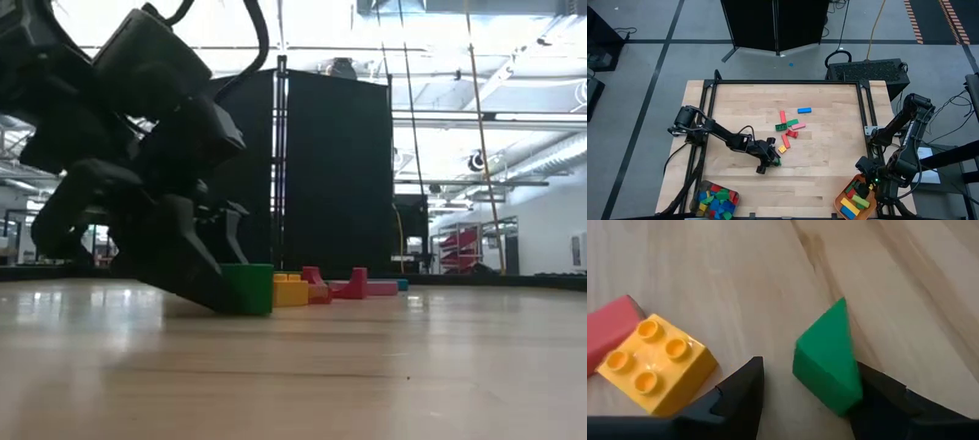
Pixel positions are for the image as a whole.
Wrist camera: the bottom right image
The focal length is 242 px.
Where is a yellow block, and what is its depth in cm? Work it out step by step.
Pixel: (658, 364)
Edges: (627, 339), (695, 395)
Span in pixels = √((695 - 627)² + (395 - 339)²) = 88 px
Physical span ≈ 3.7 cm
Distance = focal length × physical span / span in pixels = 242 × 3.7 / 88 = 10.2 cm
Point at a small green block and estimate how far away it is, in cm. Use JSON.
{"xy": [828, 359], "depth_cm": 8.8}
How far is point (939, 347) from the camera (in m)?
0.116
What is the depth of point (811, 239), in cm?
15.3
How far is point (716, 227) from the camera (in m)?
0.161
